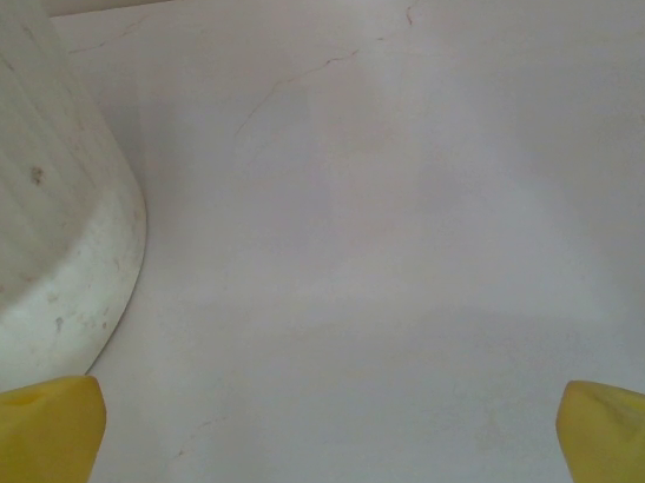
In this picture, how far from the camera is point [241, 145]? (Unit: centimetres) 25.0 cm
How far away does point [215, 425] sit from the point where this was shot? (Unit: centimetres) 16.0 cm
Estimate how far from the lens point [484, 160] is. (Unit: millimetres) 218 mm
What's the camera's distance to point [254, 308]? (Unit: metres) 0.186 m
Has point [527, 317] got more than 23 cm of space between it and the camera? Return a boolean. false
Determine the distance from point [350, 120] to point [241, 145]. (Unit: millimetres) 61 mm
